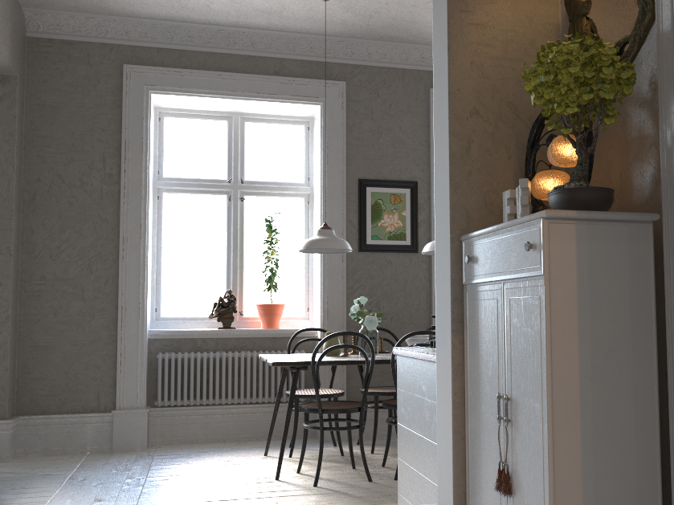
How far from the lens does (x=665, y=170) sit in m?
1.96

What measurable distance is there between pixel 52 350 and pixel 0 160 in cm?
143

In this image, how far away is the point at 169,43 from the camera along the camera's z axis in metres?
5.80

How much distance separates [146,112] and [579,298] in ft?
14.8

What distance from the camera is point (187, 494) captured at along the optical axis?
4091mm

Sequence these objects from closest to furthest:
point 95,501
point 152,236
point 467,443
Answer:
point 467,443
point 95,501
point 152,236

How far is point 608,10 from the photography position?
236cm

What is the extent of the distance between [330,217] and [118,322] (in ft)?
6.03

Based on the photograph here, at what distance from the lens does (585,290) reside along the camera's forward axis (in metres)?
1.91

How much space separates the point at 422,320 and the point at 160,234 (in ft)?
7.57

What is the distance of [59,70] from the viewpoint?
5635mm

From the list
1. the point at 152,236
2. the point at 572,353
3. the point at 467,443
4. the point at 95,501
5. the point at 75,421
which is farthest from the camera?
the point at 152,236

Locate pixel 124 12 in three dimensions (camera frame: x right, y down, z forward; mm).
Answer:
(-1593, -1811, 5524)

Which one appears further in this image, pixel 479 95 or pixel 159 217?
pixel 159 217

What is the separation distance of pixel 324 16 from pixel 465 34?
312cm

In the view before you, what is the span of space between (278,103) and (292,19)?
689 millimetres

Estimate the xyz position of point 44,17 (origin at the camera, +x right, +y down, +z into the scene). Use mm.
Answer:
(-2204, -1779, 5580)

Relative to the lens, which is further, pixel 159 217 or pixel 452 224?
pixel 159 217

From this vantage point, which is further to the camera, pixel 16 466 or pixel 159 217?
pixel 159 217

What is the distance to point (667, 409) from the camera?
201 cm

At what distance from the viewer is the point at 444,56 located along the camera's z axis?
2636 mm

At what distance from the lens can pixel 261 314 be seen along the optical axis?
5.95 meters

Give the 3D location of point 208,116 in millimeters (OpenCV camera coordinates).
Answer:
(-1095, -1162, 6208)
